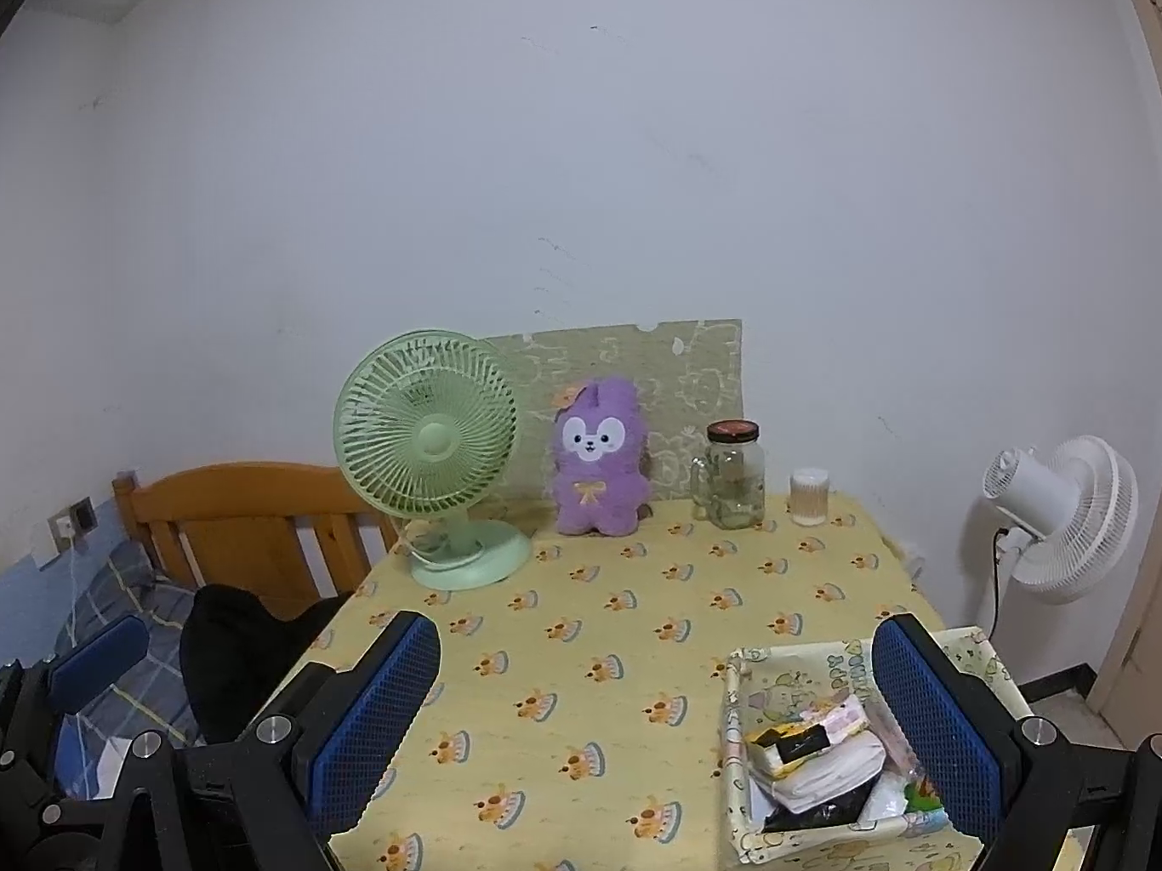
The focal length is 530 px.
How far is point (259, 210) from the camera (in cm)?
66.4
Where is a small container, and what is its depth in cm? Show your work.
Position in the image: (731, 471)
Endpoints: (727, 420), (727, 529)
Span in the image = 529 − 420 = 109 px
True span ≈ 15.4 cm
Distance from the camera = focal length × true span ÷ span in the image = 530 × 15.4 ÷ 109 = 74.9 cm
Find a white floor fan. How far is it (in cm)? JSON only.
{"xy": [1072, 502], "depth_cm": 63.8}
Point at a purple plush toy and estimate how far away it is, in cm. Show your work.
Position in the image: (599, 433)
Endpoints: (601, 379), (601, 532)
Span in the image = 532 − 379 = 153 px
True span ≈ 22.3 cm
Distance from the camera = focal length × true span ÷ span in the image = 530 × 22.3 ÷ 153 = 77.2 cm
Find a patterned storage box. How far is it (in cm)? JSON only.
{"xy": [911, 851], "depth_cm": 20.6}
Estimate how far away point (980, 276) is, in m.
0.717
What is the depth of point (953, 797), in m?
0.067
